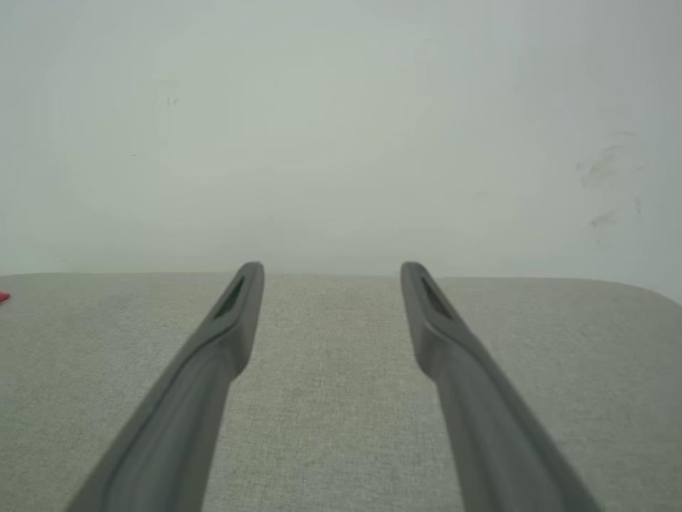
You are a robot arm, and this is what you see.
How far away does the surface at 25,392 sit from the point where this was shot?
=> around 29.0 cm
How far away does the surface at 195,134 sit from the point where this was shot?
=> around 62.5 cm
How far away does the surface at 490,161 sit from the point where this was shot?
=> around 58.4 cm
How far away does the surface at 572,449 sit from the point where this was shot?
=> around 23.5 cm
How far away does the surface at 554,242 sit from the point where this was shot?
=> around 62.5 cm
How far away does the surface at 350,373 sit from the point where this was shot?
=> around 30.1 cm
